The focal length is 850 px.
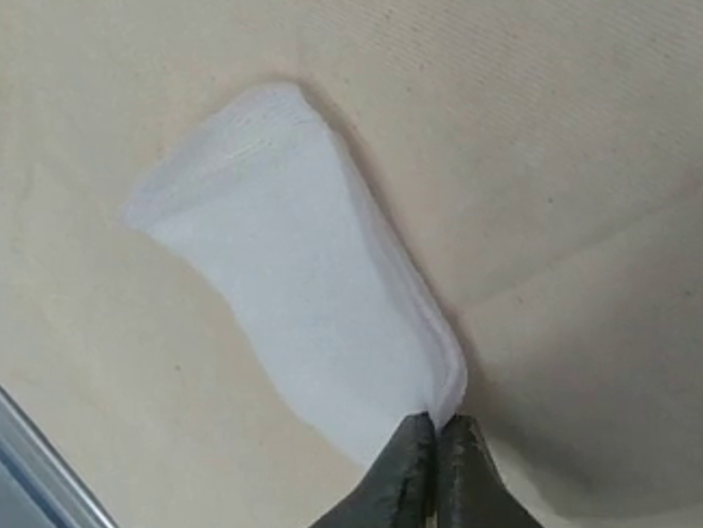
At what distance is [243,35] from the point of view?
0.146 meters

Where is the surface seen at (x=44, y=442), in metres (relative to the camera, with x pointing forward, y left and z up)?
(0.382, 0.129, -0.077)

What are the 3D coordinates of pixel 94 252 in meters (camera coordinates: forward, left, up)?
(0.236, 0.067, 0.003)

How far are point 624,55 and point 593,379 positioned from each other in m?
0.052

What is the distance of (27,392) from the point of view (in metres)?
0.348

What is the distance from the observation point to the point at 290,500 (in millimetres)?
229

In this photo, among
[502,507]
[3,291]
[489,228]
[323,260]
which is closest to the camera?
[502,507]

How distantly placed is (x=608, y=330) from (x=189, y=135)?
88 mm

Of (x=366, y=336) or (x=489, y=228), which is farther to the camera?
(x=366, y=336)

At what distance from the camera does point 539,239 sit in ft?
0.391

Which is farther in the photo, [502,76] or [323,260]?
[323,260]

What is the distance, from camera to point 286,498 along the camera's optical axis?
22.9 centimetres

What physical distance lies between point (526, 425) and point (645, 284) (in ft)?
0.139

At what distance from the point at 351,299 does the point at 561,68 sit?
65 millimetres

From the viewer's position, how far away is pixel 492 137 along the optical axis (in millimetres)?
117

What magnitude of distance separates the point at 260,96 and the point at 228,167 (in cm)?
2.0

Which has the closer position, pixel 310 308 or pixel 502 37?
pixel 502 37

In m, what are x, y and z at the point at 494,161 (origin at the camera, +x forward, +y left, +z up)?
(0.119, -0.020, 0.015)

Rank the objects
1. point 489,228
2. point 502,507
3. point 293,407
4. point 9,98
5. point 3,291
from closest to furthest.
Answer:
point 502,507
point 489,228
point 293,407
point 9,98
point 3,291

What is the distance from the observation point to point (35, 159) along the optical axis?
23.1 cm

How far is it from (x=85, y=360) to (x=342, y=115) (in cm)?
17.7

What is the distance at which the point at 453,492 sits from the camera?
0.343 feet

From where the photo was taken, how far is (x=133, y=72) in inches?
6.93
